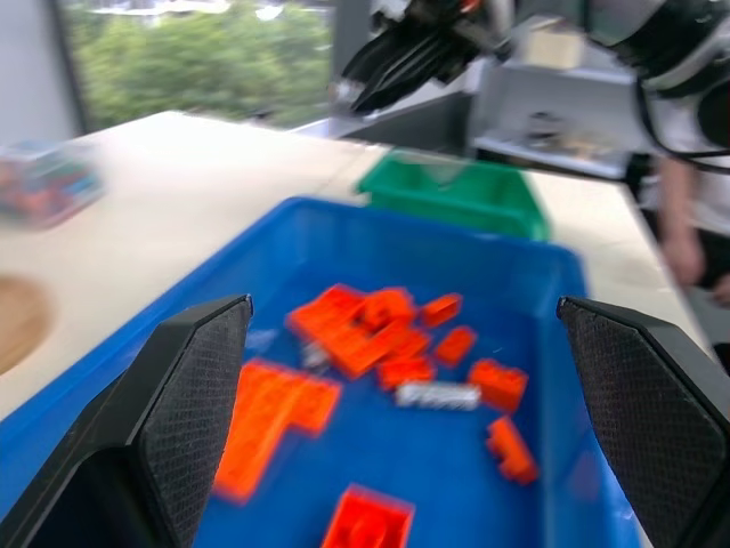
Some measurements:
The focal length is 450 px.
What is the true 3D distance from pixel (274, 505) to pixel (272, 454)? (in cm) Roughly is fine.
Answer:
3 cm
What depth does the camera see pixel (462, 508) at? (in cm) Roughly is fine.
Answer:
21 cm
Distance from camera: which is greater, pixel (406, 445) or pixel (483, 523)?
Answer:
Pixel (406, 445)
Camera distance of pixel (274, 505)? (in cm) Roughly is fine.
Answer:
21 cm
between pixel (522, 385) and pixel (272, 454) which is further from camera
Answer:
Pixel (522, 385)
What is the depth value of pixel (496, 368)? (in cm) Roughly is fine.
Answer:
28 cm
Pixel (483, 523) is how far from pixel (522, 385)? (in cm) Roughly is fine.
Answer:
9 cm
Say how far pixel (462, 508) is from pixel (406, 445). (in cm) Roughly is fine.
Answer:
4 cm
